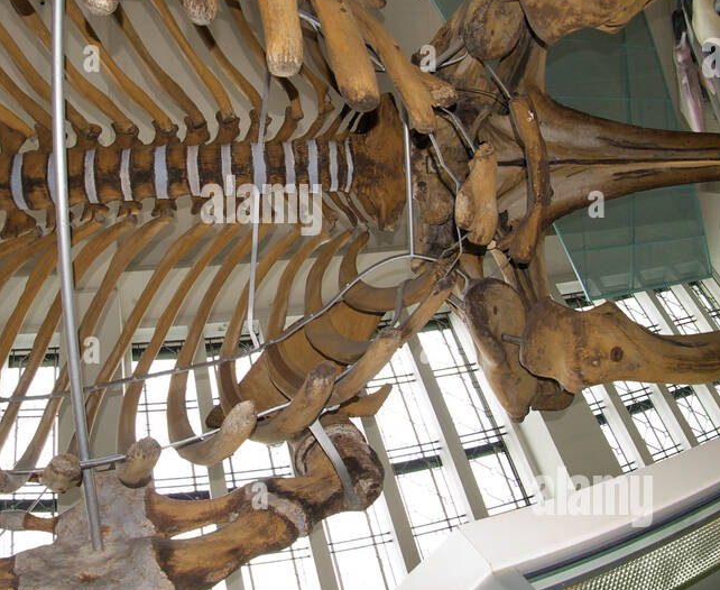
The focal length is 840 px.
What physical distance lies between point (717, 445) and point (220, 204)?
2.58 metres

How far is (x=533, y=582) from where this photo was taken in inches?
128

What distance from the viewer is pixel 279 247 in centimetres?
476

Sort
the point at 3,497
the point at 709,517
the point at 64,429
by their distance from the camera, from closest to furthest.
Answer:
the point at 709,517, the point at 64,429, the point at 3,497

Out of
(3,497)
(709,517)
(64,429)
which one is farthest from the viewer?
(3,497)

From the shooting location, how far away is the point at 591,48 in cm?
792

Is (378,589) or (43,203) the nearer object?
(43,203)

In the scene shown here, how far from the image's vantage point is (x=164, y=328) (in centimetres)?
450

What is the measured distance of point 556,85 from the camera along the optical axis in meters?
7.77

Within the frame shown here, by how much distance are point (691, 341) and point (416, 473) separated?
5961 millimetres

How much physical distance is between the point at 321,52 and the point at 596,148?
5.29ft

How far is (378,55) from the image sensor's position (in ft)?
12.7

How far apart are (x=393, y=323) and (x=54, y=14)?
2047 mm

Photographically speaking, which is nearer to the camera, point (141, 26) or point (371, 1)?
point (371, 1)

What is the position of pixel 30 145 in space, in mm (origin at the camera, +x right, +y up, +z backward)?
(-3099, 1410, -7576)

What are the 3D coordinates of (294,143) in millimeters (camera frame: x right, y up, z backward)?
(-371, 843, -4616)

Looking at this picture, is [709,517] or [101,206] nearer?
[709,517]

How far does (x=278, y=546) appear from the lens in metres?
3.99

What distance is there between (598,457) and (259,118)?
6472mm

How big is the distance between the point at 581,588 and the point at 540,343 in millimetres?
1297

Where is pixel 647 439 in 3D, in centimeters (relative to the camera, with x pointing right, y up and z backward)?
(362, -182, -1140)

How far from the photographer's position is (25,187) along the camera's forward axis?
4.35 metres

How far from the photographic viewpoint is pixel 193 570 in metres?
3.81
